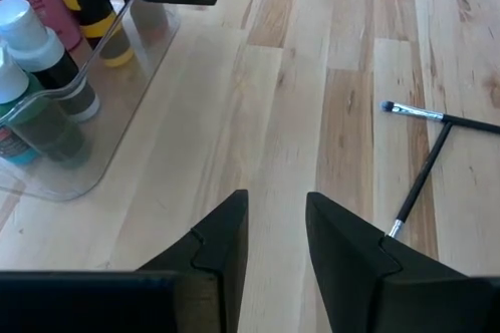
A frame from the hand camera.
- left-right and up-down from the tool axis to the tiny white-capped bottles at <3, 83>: left: 15 centimeters; up: 3 centimeters
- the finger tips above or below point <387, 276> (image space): above
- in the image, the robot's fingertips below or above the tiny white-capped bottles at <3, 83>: below
